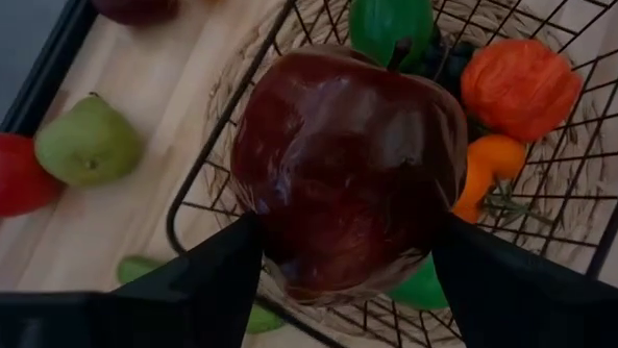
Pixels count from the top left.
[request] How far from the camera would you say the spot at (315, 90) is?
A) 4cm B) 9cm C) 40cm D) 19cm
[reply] B) 9cm
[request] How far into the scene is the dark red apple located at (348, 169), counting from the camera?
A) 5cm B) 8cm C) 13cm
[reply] B) 8cm
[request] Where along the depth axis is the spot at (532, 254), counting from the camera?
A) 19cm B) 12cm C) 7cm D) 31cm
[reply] C) 7cm
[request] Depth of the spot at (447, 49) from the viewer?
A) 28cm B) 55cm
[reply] A) 28cm
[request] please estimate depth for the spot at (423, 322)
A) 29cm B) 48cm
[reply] A) 29cm
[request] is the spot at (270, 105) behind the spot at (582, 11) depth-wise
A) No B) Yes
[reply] A) No
